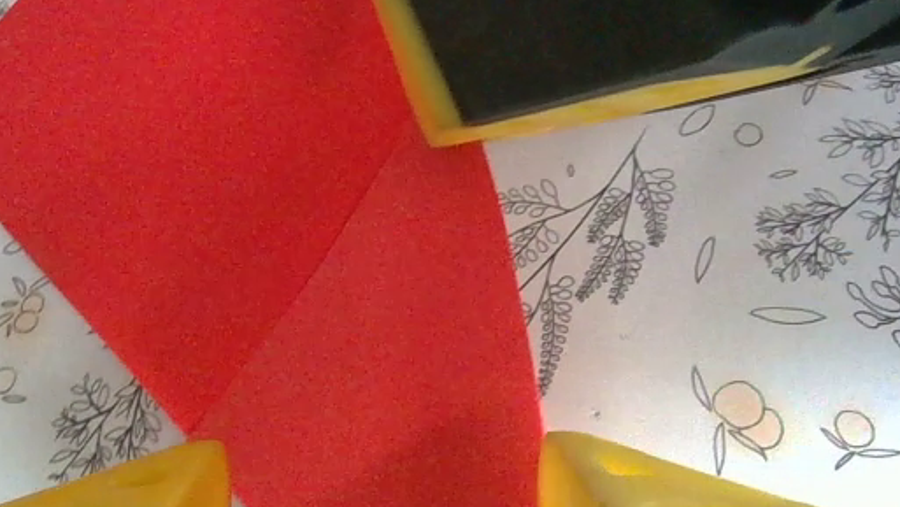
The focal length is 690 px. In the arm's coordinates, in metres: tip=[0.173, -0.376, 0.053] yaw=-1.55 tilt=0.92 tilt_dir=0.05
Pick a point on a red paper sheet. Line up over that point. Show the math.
Red paper sheet: pixel (183, 125)
Going straight down, the gripper lands at: (391, 494)
Offset right in the image ≈ -0.044 m
Offset up in the image ≈ 0.077 m
Image right, in the arm's axes = (cos(yaw), sin(yaw)) = (cos(-1.55), sin(-1.55)) = (0.021, -1.000)
Image up, in the arm's axes = (-sin(yaw), cos(yaw)) = (1.000, 0.021)
Move = offset right * image right + offset up * image up = -0.044 * (0.021, -1.000) + 0.077 * (1.000, 0.021) = (0.076, 0.046) m
Target = tip + move = (0.173, -0.376) + (0.076, 0.046) = (0.249, -0.330) m
Length of the move = sqrt(0.076^2 + 0.046^2) = 0.089 m
Lined up before the move (within 0.02 m)? 0.089 >= 0.02, so no
